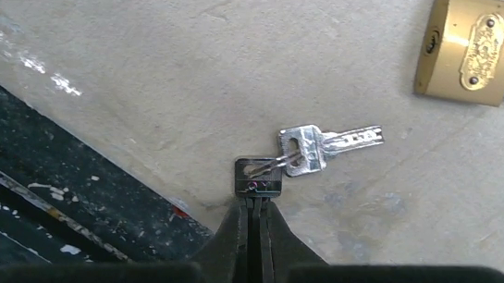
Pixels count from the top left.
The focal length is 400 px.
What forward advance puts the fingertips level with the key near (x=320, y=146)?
0.7 inches
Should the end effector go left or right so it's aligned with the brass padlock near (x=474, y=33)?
right
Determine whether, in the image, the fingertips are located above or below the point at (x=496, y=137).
below
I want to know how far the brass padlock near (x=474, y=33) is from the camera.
5.4 inches
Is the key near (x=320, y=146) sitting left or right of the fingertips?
right
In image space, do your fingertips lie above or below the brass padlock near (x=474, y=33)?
below
